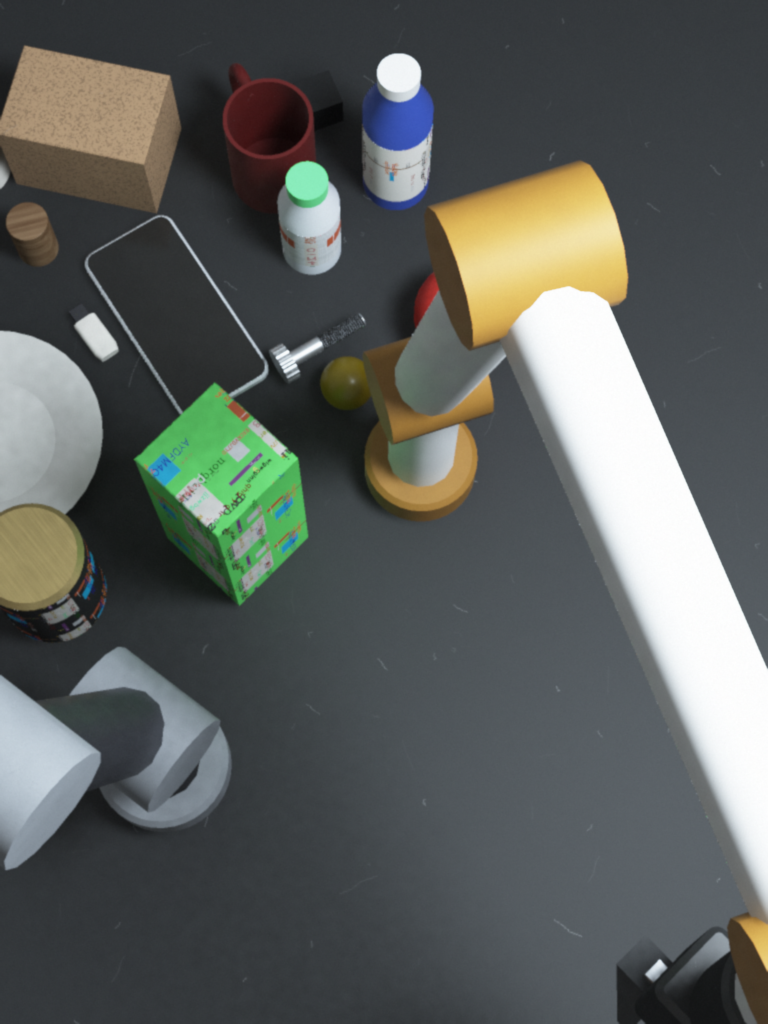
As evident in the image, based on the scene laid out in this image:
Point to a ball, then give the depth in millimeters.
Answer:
[345, 383], 1259 millimeters

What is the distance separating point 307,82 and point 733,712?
0.784m

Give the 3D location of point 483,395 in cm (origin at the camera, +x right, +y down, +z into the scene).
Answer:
(6.3, -7.3, 108.5)

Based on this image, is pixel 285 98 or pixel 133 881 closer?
pixel 133 881

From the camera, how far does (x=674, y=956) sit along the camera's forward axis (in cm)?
118.4

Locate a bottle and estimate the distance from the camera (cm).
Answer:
(309,219), 124.3 cm

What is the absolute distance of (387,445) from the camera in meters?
1.250

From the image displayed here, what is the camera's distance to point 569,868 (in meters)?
1.200

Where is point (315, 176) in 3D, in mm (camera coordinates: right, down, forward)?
(-49, -238, 1226)

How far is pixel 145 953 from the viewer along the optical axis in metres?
1.182

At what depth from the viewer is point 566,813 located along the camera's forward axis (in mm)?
1211

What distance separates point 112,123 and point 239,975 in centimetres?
61.7

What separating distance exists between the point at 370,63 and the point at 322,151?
0.087m

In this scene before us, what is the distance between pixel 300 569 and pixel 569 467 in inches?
22.32

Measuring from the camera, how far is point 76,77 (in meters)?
1.280

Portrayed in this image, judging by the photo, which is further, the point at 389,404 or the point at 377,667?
the point at 377,667

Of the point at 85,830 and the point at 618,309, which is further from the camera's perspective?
the point at 618,309

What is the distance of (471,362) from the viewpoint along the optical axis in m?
0.866

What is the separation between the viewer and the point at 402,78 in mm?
1193
